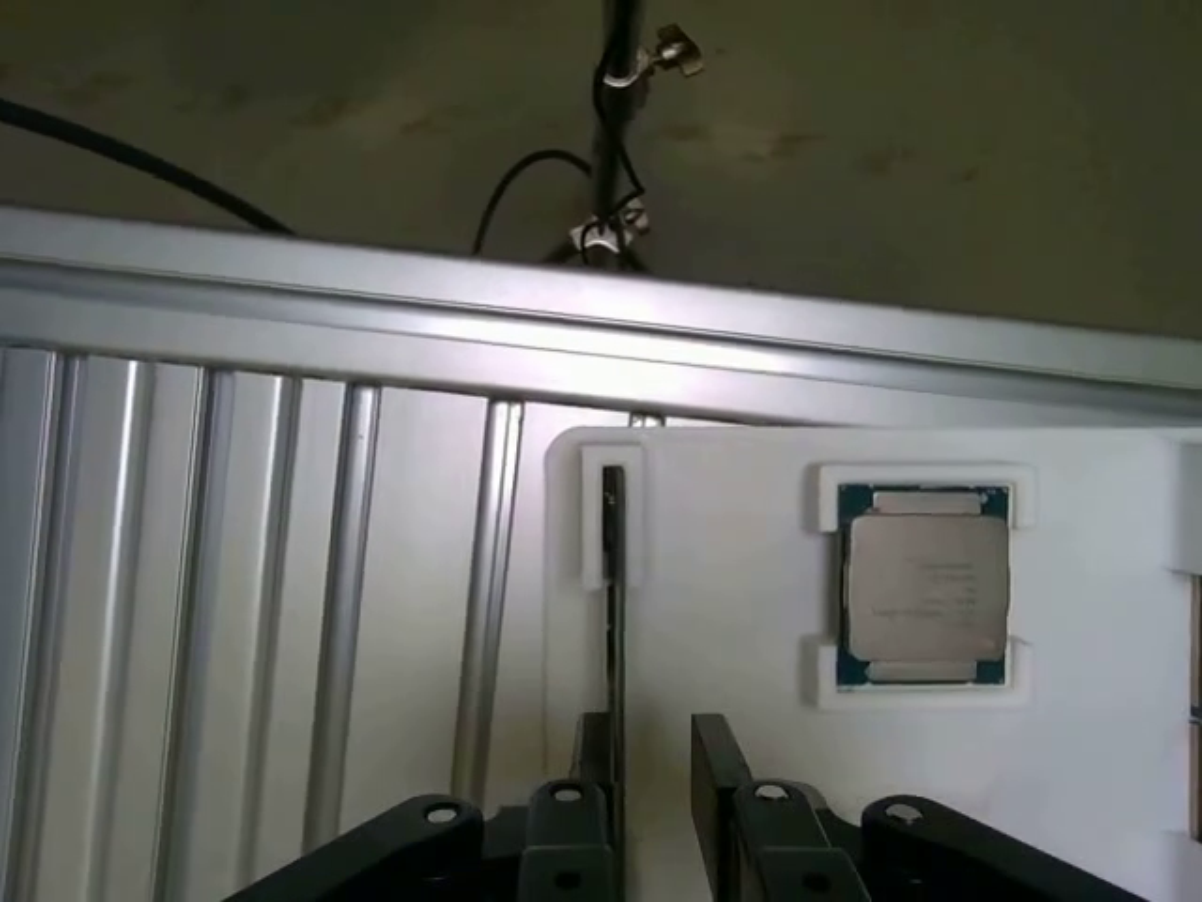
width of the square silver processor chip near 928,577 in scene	42 mm
